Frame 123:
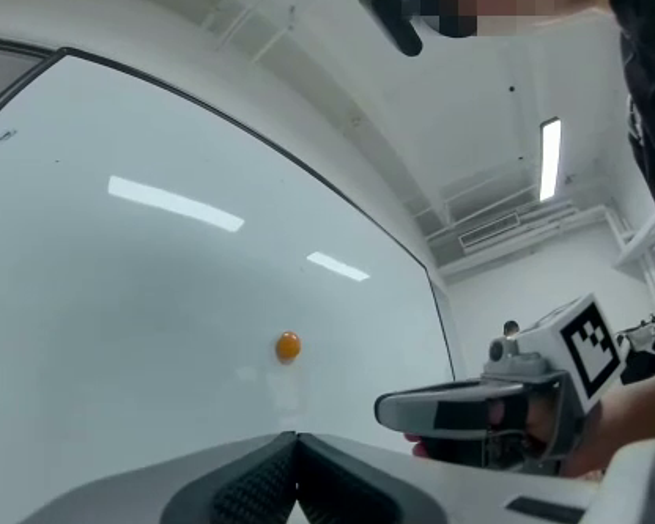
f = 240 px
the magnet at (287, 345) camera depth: 24.8 centimetres.
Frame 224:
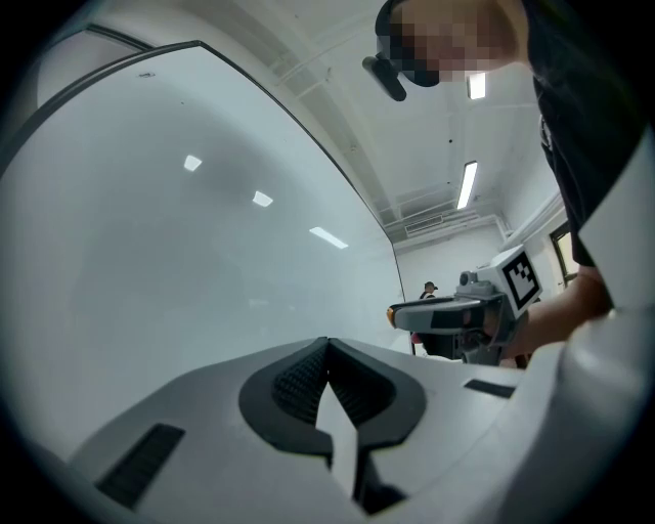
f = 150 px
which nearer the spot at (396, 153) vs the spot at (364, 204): The spot at (364, 204).
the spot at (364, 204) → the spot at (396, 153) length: 244.7 centimetres.
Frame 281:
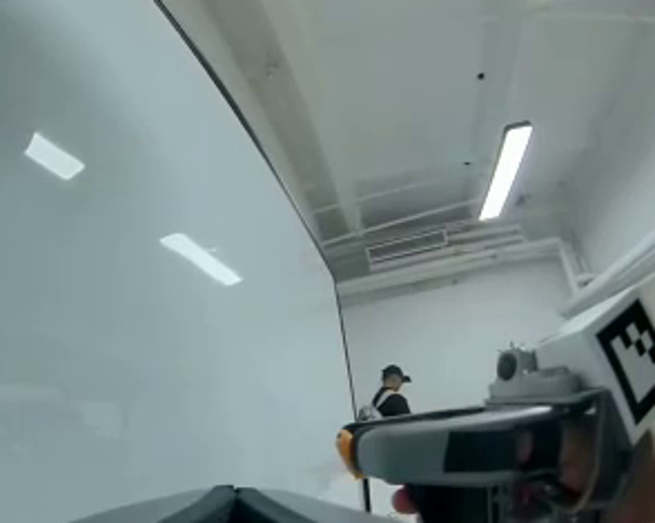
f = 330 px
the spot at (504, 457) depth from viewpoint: 14.3 centimetres.
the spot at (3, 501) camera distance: 6.3 centimetres.
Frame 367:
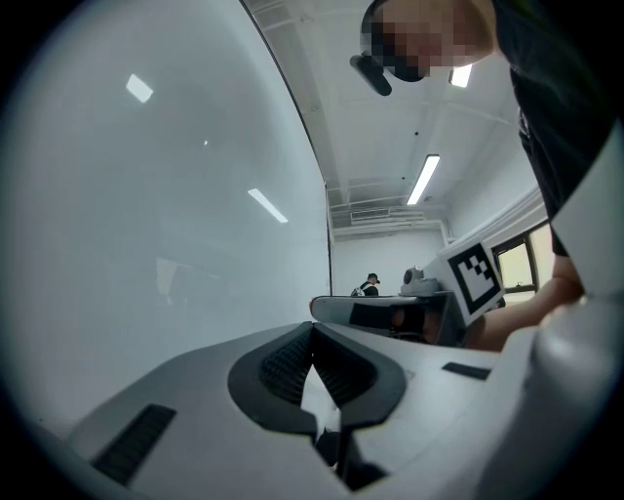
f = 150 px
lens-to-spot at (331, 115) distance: 170.9 centimetres.
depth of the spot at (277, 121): 20.6 centimetres.
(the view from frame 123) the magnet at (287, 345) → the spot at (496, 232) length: 426.6 centimetres.
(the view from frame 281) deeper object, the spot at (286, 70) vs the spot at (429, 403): The spot at (429, 403).
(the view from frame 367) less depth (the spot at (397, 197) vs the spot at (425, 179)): The spot at (425, 179).
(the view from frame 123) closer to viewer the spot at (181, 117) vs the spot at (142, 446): The spot at (142, 446).
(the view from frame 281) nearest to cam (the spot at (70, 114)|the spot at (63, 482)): The spot at (63, 482).
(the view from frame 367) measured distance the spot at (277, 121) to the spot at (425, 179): 277.4 centimetres.
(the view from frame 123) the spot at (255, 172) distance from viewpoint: 37.2 centimetres.
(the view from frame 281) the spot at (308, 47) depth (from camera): 222.8 centimetres.
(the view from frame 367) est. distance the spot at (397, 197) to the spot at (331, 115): 239.5 centimetres.
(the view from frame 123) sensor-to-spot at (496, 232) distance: 348.6 centimetres.
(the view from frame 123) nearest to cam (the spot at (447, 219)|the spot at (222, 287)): The spot at (222, 287).
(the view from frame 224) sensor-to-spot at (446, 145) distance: 189.8 centimetres.
